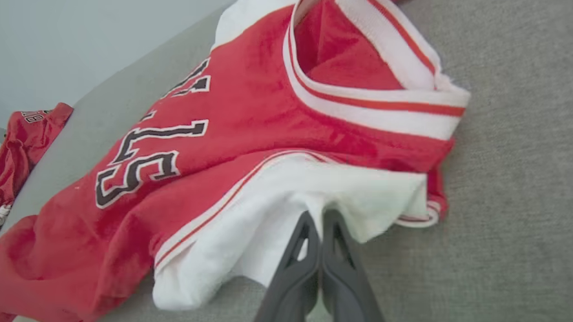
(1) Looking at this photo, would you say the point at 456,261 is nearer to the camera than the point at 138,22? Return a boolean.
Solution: True
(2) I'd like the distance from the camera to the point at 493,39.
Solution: About 0.141 m
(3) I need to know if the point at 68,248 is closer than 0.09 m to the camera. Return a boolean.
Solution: False
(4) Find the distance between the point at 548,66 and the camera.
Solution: About 0.120 m
